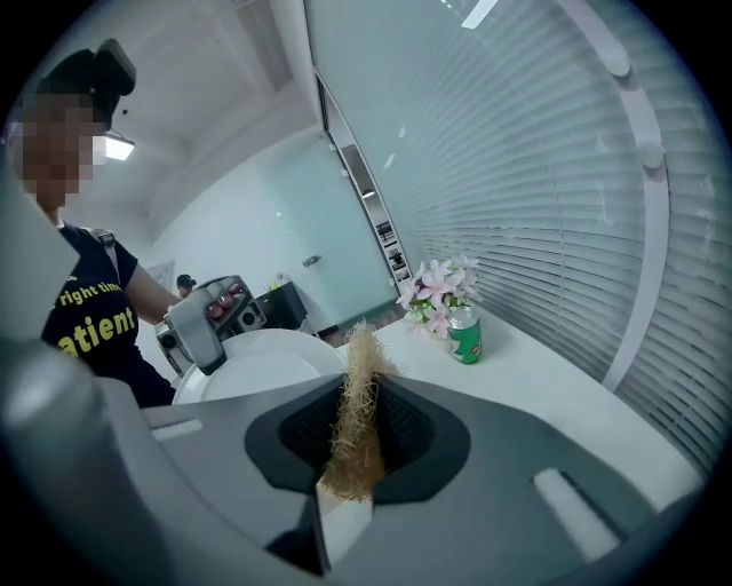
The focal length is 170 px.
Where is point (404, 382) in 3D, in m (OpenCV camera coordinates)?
(0.021, 0.049, 0.083)

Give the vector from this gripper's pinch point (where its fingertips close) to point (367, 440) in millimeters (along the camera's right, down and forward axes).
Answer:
(9, 39, -21)

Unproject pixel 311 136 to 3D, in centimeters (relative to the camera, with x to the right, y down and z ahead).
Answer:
(-61.9, -178.4, 158.5)

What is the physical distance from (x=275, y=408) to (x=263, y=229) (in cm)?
222.1

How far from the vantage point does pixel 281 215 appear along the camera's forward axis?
179.4cm

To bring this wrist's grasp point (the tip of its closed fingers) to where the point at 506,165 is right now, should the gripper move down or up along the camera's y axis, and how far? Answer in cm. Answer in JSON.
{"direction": "up", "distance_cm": 29.0}

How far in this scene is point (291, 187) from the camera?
1721 millimetres

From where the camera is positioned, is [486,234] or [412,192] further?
[412,192]

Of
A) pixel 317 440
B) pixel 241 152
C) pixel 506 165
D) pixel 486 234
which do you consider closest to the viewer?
pixel 317 440

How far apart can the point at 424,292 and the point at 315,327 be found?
2.042 meters

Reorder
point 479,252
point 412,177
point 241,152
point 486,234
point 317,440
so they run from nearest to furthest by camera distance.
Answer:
point 317,440
point 486,234
point 479,252
point 412,177
point 241,152

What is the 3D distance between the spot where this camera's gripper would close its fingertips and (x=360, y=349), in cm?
1.7

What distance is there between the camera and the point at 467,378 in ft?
0.968

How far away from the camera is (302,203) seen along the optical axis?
1788mm

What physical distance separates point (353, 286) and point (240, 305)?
1959mm

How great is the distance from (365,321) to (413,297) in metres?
1.886

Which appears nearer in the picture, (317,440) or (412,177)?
(317,440)

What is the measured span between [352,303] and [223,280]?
2.029 metres

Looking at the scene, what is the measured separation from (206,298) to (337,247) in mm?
1922

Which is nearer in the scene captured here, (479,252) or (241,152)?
(479,252)

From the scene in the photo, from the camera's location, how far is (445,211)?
505 mm

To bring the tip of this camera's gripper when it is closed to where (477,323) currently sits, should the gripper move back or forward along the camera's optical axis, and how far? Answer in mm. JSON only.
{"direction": "forward", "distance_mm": 182}

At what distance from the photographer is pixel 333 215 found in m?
1.868

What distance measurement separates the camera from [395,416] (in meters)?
0.074

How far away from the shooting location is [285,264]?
1.939 meters

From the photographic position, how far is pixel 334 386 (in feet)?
0.273

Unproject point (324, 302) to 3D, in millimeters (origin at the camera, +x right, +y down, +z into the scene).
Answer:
(-502, 169, 2110)
